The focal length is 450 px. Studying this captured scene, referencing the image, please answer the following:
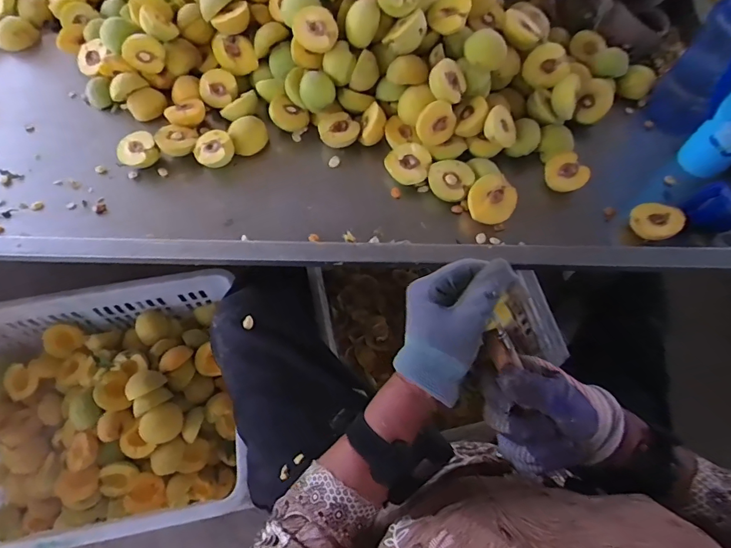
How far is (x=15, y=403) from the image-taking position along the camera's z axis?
80.7 cm

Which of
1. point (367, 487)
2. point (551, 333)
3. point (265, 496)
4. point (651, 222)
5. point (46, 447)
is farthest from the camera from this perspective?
point (46, 447)

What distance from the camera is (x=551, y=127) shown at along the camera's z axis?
0.728 metres

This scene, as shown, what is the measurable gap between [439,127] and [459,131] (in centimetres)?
5.1

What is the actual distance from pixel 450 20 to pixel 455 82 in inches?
3.61

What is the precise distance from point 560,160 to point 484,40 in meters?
0.211

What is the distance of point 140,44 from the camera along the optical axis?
70.4 cm

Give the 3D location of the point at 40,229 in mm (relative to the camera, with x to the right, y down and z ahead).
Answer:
(-469, -65, 645)

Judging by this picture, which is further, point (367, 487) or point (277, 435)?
point (277, 435)

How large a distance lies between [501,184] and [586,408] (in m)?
0.354

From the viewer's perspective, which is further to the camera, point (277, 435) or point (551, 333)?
point (551, 333)

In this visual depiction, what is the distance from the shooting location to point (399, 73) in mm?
670

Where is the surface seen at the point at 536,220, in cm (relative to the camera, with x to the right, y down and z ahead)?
(29.7, -9.4, 77.8)

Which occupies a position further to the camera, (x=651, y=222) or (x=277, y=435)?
(x=651, y=222)

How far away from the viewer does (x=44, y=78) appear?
795 mm

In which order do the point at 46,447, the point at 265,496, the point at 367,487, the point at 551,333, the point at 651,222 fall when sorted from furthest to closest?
the point at 46,447 > the point at 551,333 > the point at 651,222 > the point at 265,496 > the point at 367,487

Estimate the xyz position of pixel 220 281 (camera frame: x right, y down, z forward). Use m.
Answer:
(-0.245, 0.012, 0.758)

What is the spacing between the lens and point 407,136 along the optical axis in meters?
0.681

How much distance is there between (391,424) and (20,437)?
79.4 centimetres

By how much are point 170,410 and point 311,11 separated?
2.171 ft

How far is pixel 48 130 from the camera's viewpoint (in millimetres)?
731

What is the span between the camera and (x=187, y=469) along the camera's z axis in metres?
0.736

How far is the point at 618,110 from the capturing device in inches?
31.65
